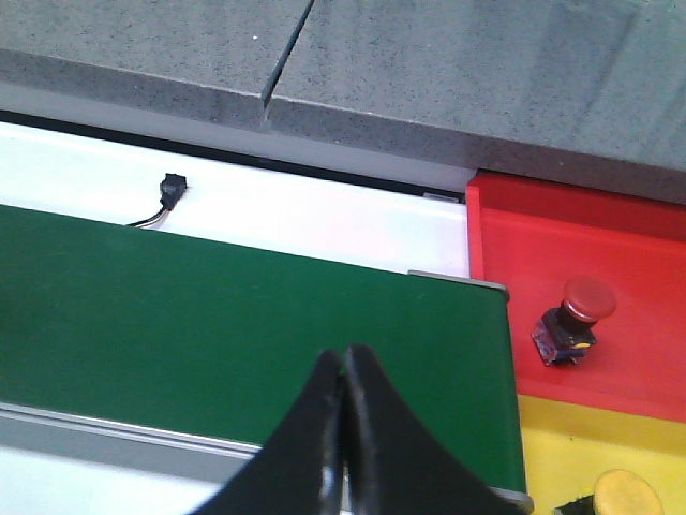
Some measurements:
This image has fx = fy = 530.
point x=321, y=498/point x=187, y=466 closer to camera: point x=321, y=498
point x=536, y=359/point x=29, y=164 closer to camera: point x=536, y=359
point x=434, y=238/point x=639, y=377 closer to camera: point x=639, y=377
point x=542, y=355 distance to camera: 44.3 cm
